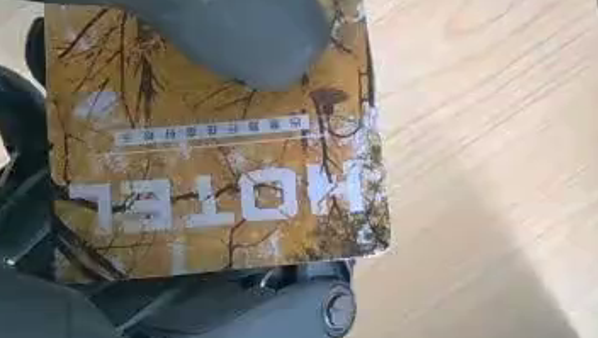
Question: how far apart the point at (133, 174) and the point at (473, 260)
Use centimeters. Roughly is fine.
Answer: approx. 29 cm

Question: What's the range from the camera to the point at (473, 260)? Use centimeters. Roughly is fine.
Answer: approx. 39 cm

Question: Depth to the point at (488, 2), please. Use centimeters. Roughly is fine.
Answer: approx. 31 cm

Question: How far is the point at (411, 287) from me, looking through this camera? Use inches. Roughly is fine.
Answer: approx. 15 in

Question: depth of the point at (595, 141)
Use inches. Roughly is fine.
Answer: approx. 15 in

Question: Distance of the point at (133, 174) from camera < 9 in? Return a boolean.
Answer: true

